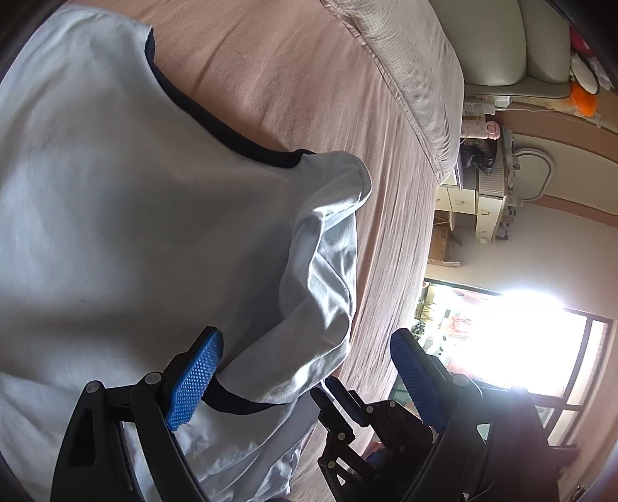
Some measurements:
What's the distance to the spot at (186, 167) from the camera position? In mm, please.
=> Estimated at 114mm.
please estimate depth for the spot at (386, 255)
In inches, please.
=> It's 13.0in away.
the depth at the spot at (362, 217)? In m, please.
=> Somewhere near 0.261m.
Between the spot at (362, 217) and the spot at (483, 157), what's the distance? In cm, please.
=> It comes to 89.4cm.
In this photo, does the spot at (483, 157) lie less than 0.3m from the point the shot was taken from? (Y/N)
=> N
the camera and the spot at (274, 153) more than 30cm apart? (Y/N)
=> N
